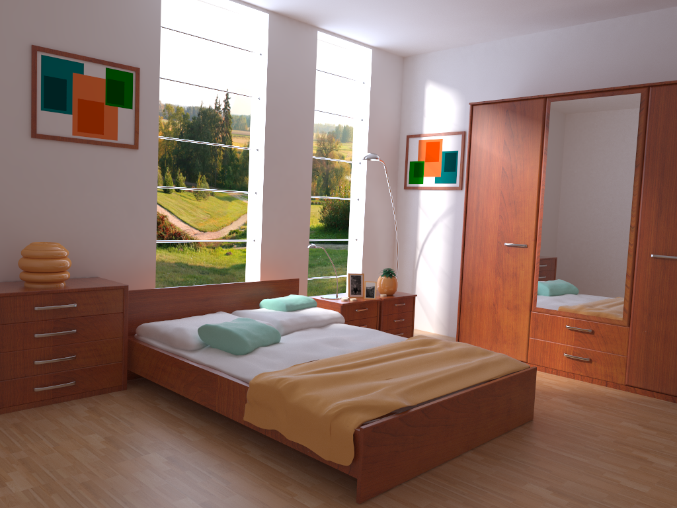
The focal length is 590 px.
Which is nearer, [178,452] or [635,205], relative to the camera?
[178,452]

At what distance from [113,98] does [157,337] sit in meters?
1.52

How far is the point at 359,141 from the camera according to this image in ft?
17.9

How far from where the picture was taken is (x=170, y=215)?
628cm

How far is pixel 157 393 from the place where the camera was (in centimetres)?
340

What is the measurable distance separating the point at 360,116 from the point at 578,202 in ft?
7.24

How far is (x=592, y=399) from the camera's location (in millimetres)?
3661

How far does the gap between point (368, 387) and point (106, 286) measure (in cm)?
167

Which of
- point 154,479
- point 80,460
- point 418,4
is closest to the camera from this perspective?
point 154,479

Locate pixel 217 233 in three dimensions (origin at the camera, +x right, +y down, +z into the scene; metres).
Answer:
(-1.37, -0.23, 6.63)

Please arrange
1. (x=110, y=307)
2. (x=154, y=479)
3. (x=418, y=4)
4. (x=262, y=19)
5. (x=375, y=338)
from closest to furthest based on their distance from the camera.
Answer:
(x=154, y=479), (x=110, y=307), (x=375, y=338), (x=418, y=4), (x=262, y=19)

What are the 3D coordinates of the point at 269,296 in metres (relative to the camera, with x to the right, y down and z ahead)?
(-0.51, 0.31, 4.36)

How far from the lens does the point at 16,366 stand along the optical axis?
3.01 m

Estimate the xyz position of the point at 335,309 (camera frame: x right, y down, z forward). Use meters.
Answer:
(-0.02, 0.41, 4.32)

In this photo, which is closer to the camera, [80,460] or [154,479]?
[154,479]

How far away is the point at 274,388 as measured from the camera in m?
2.57

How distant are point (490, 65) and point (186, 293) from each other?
317 centimetres

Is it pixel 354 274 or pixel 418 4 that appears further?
pixel 354 274

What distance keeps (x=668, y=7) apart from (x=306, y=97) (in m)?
2.68

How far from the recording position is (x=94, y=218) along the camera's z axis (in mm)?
3637

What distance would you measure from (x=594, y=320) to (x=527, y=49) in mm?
2258

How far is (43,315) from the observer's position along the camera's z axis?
3083 millimetres

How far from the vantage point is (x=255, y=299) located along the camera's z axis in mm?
4273
